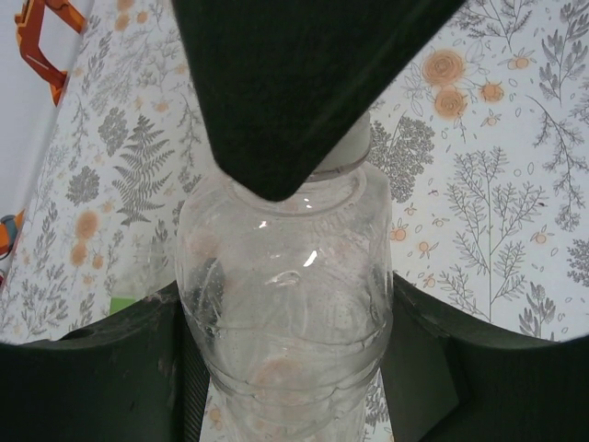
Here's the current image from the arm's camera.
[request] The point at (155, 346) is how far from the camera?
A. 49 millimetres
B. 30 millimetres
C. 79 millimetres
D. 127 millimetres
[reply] C
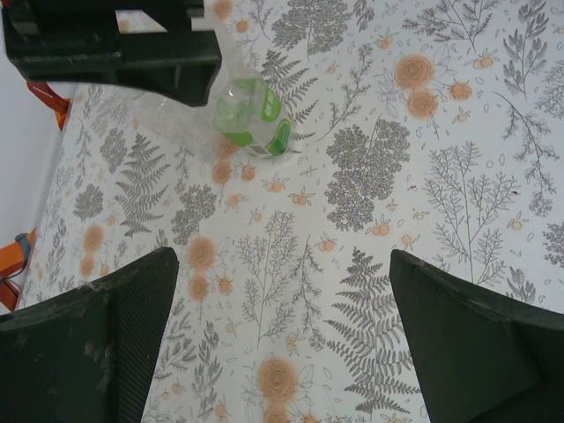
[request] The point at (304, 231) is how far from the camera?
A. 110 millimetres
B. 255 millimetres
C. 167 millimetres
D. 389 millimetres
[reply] D
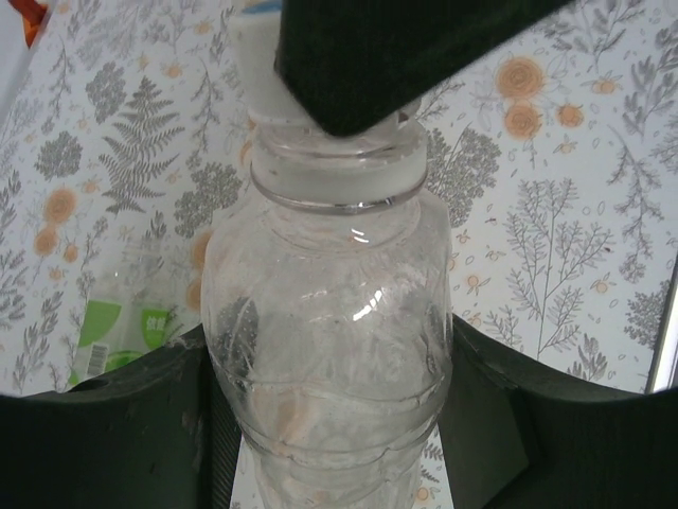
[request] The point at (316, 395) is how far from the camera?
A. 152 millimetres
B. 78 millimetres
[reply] B
